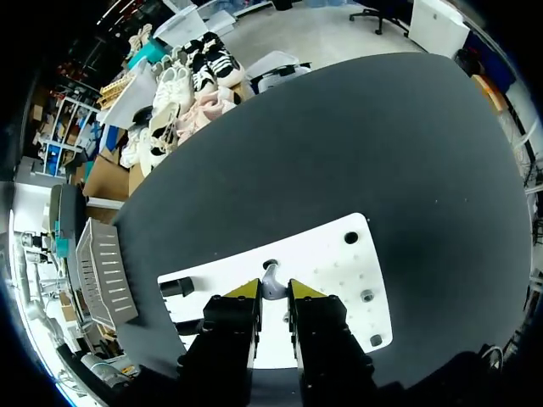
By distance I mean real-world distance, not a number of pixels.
distance from the point at x=377, y=211 to the point at x=336, y=113 ... 4.6 inches.
d(the point at x=368, y=92, the point at x=170, y=122) ... 23.6 inches.
the point at x=331, y=272 distance from the point at x=142, y=128 ... 35.1 inches.
the point at x=170, y=122 depth (from camera) ... 19.0 inches.
the point at x=368, y=92 depth ... 6.3 inches.
the point at x=377, y=211 distance to camera ... 6.1 inches.
